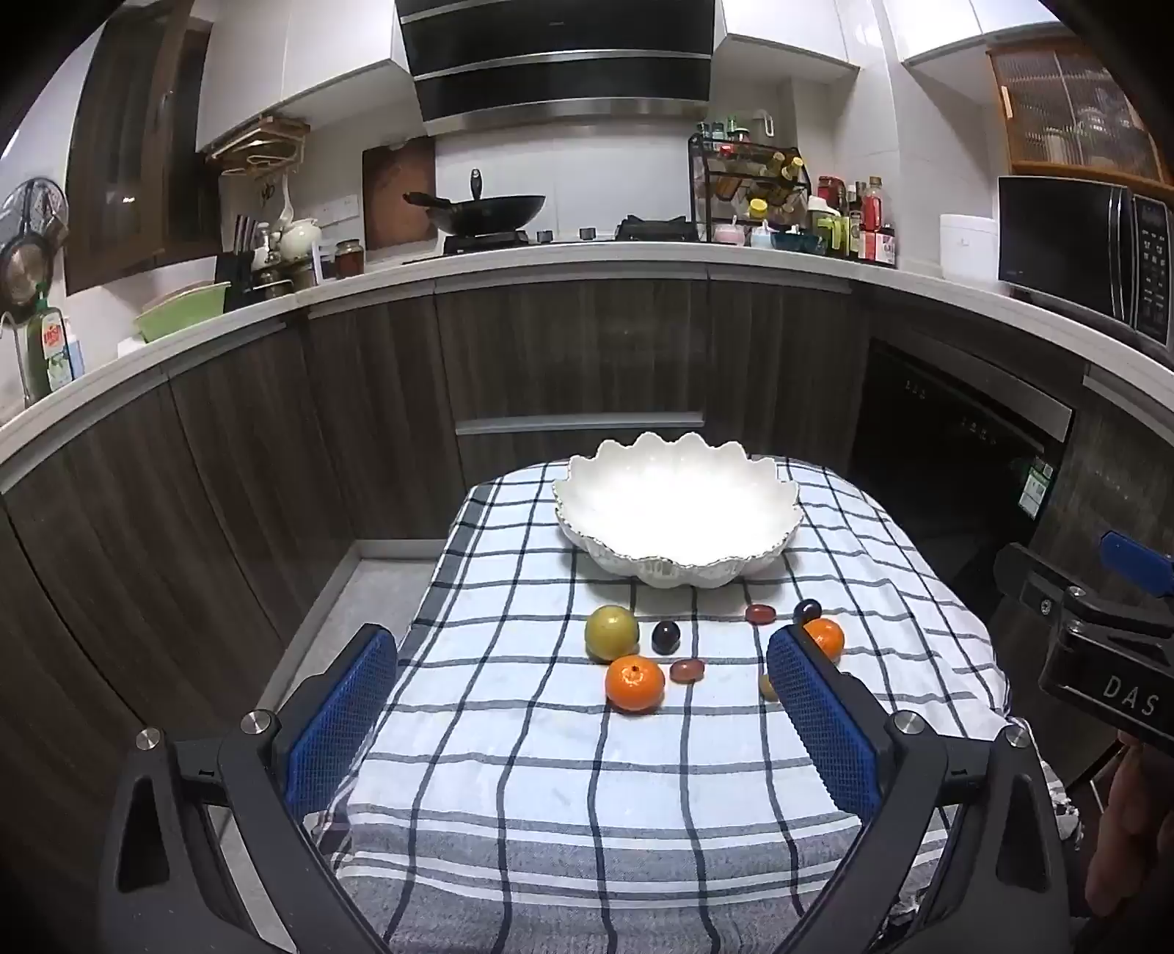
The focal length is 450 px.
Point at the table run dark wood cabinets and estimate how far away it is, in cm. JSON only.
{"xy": [573, 353], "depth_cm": 94.1}
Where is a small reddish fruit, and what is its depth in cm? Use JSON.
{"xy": [688, 670], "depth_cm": 34.4}
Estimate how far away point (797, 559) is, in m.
0.470
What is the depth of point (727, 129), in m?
0.983
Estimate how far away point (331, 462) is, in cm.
109.0
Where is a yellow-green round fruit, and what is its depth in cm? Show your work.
Location: (611, 632)
Opposite edges: (584, 634), (639, 634)
Apparent span = 639 - 584 = 55 px
True span ≈ 4.6 cm
Distance = focal length * true span / apparent span = 450 * 4.6 / 55 = 37.6 cm
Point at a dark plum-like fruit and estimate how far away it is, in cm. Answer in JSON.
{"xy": [666, 637], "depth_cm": 37.3}
